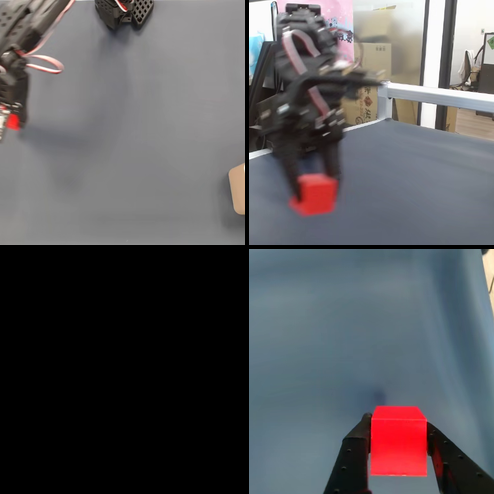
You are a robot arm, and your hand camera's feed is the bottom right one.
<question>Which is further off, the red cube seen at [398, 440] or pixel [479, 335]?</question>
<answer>Pixel [479, 335] is deeper.</answer>
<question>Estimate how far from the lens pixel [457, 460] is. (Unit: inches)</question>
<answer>Looks like 3.1in.</answer>
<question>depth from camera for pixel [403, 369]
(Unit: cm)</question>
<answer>18.1cm.</answer>
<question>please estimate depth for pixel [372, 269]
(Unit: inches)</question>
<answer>Depth: 6.9in.</answer>
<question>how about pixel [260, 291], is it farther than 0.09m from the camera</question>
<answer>Yep.</answer>
